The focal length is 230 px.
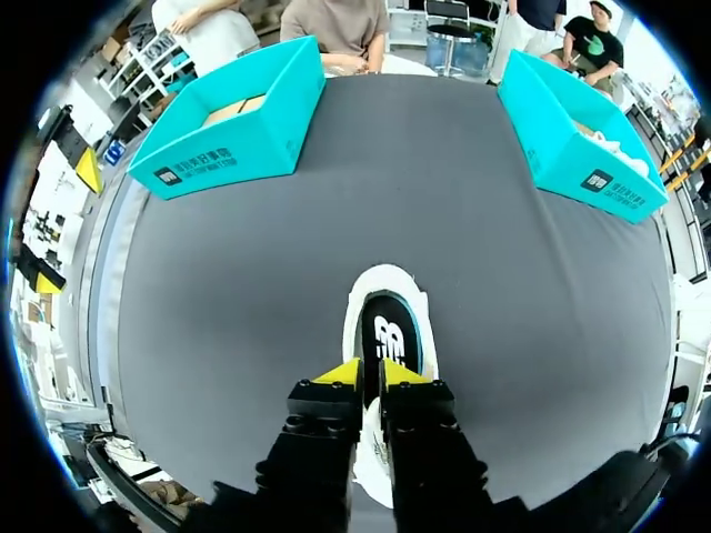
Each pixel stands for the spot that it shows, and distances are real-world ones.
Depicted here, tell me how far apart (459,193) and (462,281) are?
12.8cm

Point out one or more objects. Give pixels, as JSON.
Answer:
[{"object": "black insole", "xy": [386, 334]}]

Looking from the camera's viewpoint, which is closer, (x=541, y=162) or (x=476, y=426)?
(x=476, y=426)

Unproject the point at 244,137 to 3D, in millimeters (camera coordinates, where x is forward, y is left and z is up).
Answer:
(240, 173, 183)

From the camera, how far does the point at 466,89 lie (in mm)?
372

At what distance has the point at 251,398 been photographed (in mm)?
255

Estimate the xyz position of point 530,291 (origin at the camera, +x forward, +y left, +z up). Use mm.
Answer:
(266, -215, -25)

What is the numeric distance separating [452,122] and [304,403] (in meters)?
0.453

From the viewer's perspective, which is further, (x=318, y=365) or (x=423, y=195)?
(x=423, y=195)

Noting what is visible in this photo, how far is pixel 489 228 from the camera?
0.291 meters

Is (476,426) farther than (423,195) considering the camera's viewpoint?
No

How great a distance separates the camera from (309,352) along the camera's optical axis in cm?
26.8

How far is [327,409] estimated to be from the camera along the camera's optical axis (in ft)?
0.225

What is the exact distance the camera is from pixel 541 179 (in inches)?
11.17

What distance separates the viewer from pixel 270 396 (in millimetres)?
255

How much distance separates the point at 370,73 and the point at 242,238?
0.469 m

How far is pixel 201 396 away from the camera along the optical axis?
25.6 centimetres

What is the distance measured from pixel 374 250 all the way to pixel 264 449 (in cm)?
32.5
